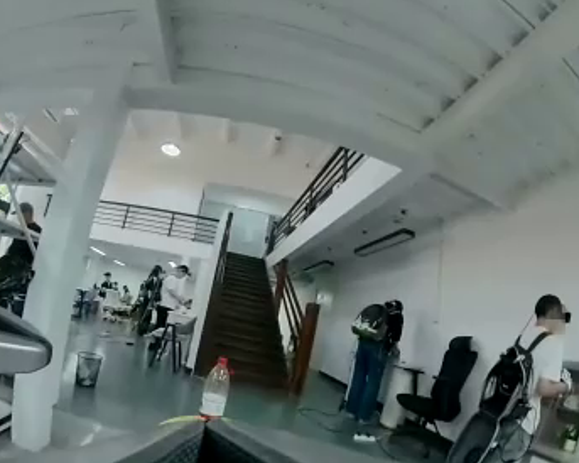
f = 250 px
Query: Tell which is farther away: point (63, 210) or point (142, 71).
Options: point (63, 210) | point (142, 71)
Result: point (142, 71)
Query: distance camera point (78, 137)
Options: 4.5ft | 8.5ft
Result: 4.5ft
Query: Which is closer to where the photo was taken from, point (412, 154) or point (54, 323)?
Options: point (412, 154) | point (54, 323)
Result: point (54, 323)
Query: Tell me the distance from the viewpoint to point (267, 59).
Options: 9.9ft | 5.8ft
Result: 5.8ft
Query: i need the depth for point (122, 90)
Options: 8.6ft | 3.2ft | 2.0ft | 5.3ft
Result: 5.3ft
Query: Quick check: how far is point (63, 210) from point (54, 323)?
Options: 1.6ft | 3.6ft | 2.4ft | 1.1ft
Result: 2.4ft
